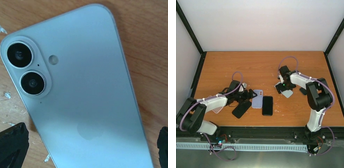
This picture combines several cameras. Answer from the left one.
(1) What's the spacing between the jaw tips and the pale green phone @ [81, 101]? Give it in inches.
Solution: Around 0.9 inches, I'd say.
